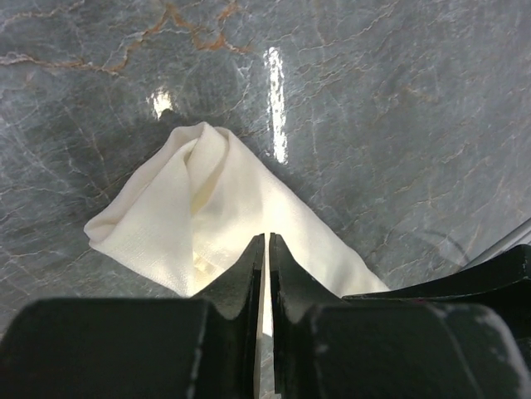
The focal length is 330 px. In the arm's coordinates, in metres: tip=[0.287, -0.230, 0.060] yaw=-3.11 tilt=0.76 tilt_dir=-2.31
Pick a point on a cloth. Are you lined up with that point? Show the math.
Cloth: at (187, 214)
Going straight down, the gripper lands at: (217, 205)
Error right in the image ≈ -0.027 m
Error up in the image ≈ 0.011 m (measured parallel to the ground, though from here the point appears below the landing spot)
Image right, in the arm's axes = (cos(yaw), sin(yaw)) = (cos(-3.11), sin(-3.11)) = (-1.000, -0.032)
Image up, in the arm's axes = (-sin(yaw), cos(yaw)) = (0.032, -1.000)
Move = error right × image right + error up × image up = -0.027 × (-1.000, -0.032) + 0.011 × (0.032, -1.000) = (0.027, -0.010) m
Goal = tip + move = (0.287, -0.230) + (0.027, -0.010) = (0.314, -0.240) m
Distance to move = √(0.027² + (-0.010)²) = 0.029 m
Lined up (within 0.02 m)? 0.029 ≥ 0.02, so no
